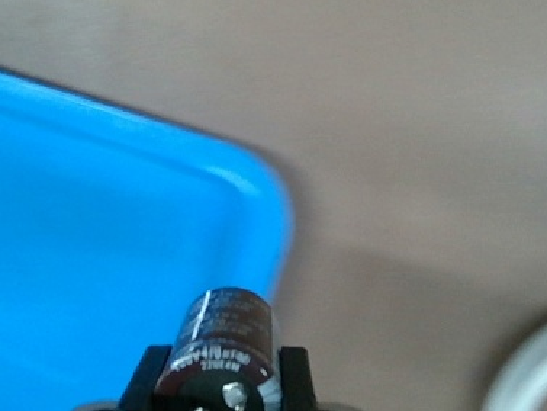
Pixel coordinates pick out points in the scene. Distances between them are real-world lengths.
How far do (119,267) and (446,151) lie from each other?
6.81 inches

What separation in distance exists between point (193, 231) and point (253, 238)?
36 mm

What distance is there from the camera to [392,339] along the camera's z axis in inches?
11.38

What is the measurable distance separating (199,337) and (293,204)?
14.0 centimetres

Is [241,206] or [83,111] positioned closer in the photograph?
[83,111]

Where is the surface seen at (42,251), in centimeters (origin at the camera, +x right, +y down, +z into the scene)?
(-12.1, 2.4, 29.2)

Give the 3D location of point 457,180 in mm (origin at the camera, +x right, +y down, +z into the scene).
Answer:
(88, -12, 270)

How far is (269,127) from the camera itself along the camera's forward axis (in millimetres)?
270

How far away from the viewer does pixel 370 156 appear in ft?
0.885

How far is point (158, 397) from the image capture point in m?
0.136

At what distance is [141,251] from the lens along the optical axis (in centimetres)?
28.8

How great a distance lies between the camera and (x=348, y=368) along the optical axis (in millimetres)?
294

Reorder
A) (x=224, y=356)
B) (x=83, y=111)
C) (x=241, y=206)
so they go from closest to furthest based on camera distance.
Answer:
(x=224, y=356) → (x=83, y=111) → (x=241, y=206)

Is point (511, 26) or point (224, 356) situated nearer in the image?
point (224, 356)

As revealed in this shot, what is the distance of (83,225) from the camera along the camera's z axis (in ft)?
0.941

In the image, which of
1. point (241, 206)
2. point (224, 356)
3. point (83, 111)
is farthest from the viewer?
point (241, 206)

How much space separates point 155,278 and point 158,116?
0.271ft

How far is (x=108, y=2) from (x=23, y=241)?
13.0 cm

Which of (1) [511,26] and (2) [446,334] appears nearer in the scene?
(1) [511,26]

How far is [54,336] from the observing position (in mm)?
302

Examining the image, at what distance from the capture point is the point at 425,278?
0.281m

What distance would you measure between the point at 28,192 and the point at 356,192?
16.6cm

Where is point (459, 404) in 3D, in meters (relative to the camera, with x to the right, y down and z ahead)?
(0.095, 0.102, 0.294)
